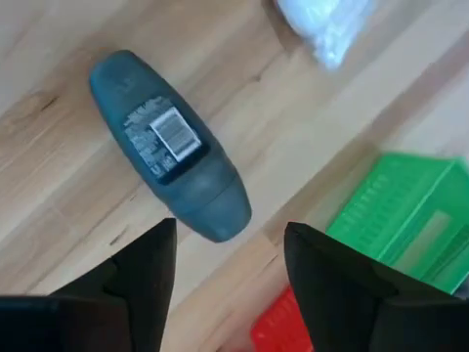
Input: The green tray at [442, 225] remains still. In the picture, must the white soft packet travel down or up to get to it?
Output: down
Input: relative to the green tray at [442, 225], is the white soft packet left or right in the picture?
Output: left
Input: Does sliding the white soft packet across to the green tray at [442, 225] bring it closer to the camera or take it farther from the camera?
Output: farther
